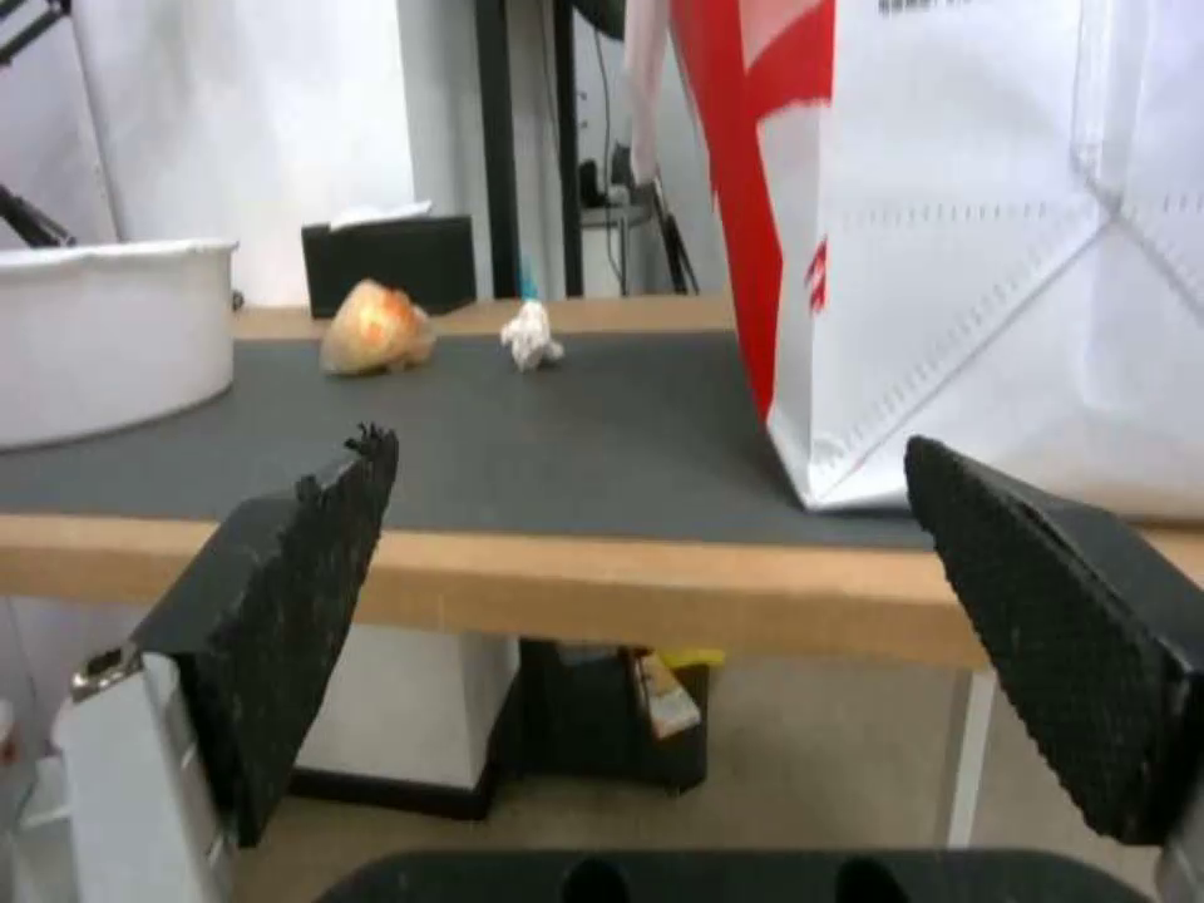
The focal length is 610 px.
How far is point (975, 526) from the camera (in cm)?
10.4
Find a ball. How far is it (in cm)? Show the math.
Position in the image: (374, 330)
Endpoints: (322, 334), (427, 316)
Span in pixels = √((427 − 322)² + (334 − 316)²) = 107 px
Actual span ≈ 9.2 cm
Depth = focal length × actual span ÷ span in pixels = 610 × 9.2 ÷ 107 = 52.4 cm
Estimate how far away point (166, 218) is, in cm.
100.0
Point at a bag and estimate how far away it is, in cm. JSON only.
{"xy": [977, 238], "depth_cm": 23.7}
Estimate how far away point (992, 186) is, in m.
0.23
